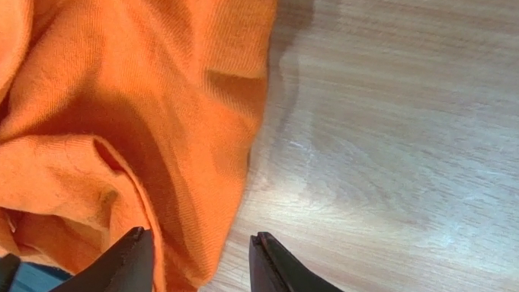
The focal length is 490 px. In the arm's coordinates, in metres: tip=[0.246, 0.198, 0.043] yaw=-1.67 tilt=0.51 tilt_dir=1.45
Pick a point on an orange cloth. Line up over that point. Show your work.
Orange cloth: at (75, 20)
Going straight down, the gripper lands at: (227, 192)
Error right in the picture ≈ -0.051 m
Error up in the picture ≈ 0.047 m
Picture right, in the arm's axes = (cos(yaw), sin(yaw)) = (cos(-1.67), sin(-1.67)) = (-0.099, -0.995)
Picture up, in the arm's axes = (-sin(yaw), cos(yaw)) = (0.995, -0.099)
Move = error right × picture right + error up × picture up = -0.051 × (-0.099, -0.995) + 0.047 × (0.995, -0.099) = (0.052, 0.046) m
Goal = tip + move = (0.246, 0.198) + (0.052, 0.046) = (0.298, 0.244) m
Length of the move = √(0.052² + 0.046²) = 0.069 m
Lined up already (within 0.02 m)? 0.069 ≥ 0.02, so no
